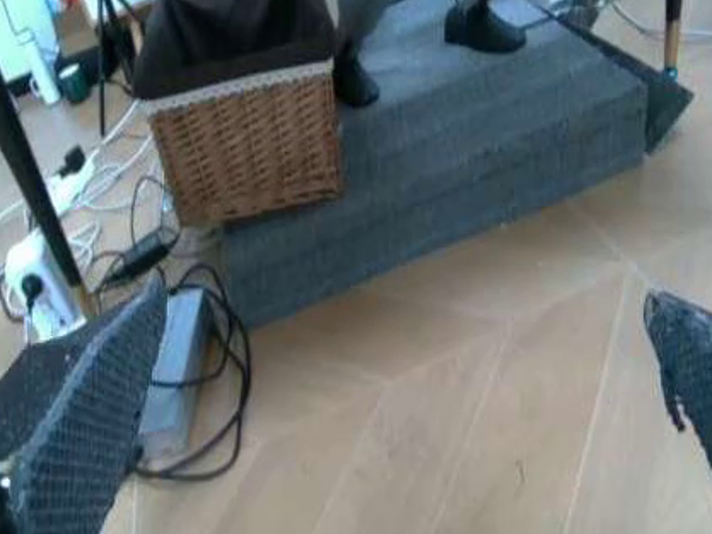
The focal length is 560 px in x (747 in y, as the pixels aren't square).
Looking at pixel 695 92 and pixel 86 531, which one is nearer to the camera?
pixel 86 531

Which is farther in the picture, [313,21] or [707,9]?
[707,9]

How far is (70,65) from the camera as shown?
2.100 m

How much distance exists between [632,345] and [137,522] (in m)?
0.715

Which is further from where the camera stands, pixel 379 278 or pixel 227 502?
pixel 379 278

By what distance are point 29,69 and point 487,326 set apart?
2275 mm

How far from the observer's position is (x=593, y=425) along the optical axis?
2.285 feet

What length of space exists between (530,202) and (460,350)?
0.287m

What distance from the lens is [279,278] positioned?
0.946 metres

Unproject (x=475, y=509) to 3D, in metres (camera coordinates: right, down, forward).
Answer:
(0.144, 0.219, 0.662)

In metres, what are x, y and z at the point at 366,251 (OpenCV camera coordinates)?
(0.018, -0.021, 0.962)

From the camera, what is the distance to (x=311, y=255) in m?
0.942

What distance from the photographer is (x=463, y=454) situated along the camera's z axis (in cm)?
71.4

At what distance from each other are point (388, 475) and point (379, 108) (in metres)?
0.617

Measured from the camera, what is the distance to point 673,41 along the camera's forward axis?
1080 millimetres

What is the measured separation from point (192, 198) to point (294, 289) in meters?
0.207

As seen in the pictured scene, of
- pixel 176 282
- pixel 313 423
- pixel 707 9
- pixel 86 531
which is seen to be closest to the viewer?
pixel 86 531

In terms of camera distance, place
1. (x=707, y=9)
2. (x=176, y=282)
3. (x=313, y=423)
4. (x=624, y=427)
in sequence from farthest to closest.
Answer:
1. (x=707, y=9)
2. (x=176, y=282)
3. (x=313, y=423)
4. (x=624, y=427)

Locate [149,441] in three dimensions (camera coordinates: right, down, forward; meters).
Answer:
(-0.313, 0.197, 0.822)

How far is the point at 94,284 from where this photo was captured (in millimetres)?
1207

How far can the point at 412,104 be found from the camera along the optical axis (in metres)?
1.115

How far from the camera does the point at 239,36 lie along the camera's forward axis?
3.895 ft

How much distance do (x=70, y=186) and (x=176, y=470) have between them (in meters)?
0.999
